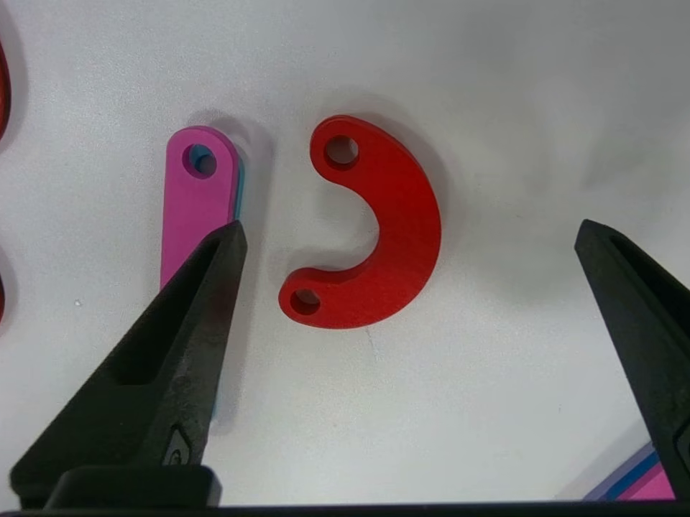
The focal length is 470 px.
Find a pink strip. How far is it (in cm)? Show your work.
Position in the image: (200, 196)
Edges: (164, 205), (233, 209)
Size in the image = √((233 − 164)² + (209 − 205)²) = 69 px
Actual size ≈ 2.0 cm
Depth = focal length × actual size / size in the image = 470 × 2.0 / 69 = 13.6 cm
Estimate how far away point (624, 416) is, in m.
0.167
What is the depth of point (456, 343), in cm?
16.0
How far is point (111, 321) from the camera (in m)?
0.168
